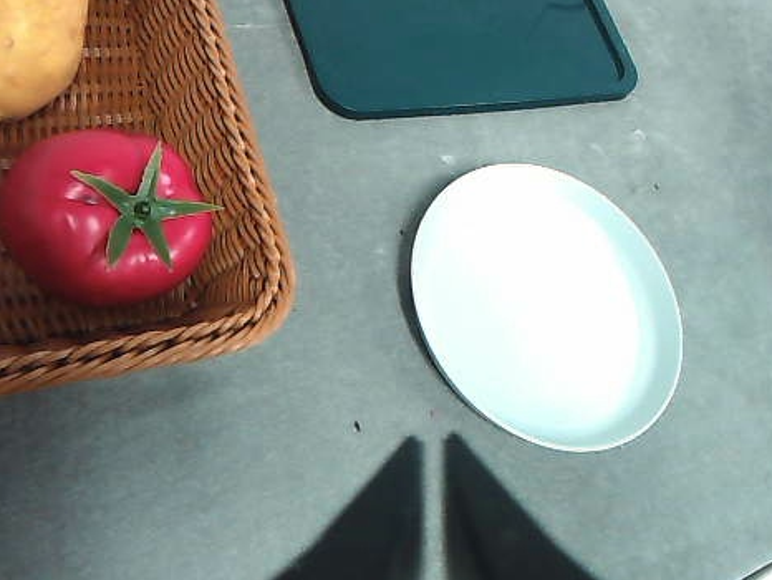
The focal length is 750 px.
The estimated depth of the brown wicker basket at (231, 153) from the camera is 36.4 centimetres.
Centering the tool tip on the brown wicker basket at (231, 153) calls for a sideways translation of 10.0 centimetres left.
The lateral offset of the glossy red round tomato at (105, 216) from the gripper fingertips is 13.4 centimetres left.
Depth-wise, along the approach, the glossy red round tomato at (105, 216) lies in front of the fingers by 18.8 centimetres.
